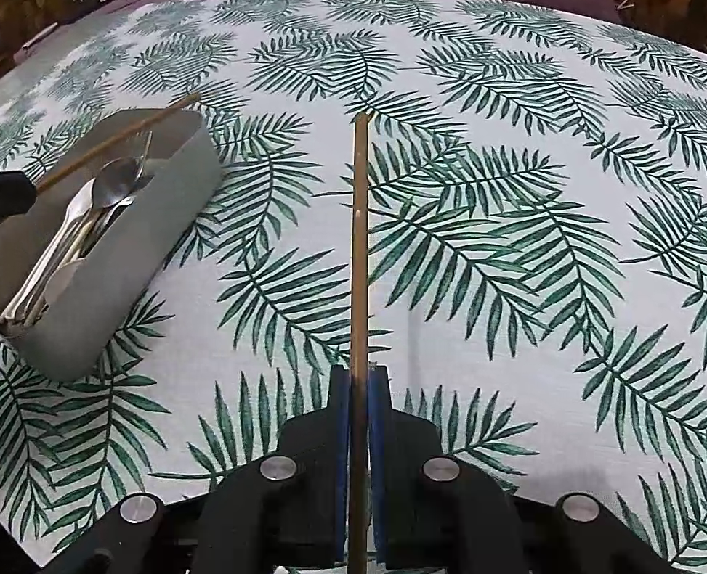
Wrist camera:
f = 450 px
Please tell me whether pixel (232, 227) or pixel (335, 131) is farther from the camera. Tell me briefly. I'd go with pixel (335, 131).
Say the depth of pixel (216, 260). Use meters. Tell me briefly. Pixel (216, 260) sits about 0.282 metres away.
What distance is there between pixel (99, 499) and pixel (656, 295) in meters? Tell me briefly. Close to 0.340 metres.
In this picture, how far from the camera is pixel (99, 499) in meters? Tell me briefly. It's about 0.190 metres away.
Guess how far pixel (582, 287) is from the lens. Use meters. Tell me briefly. 0.242 metres or so.
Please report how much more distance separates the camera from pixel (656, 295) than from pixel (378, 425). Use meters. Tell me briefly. 0.132 metres, approximately.
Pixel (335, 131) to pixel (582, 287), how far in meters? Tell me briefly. About 0.229 metres.
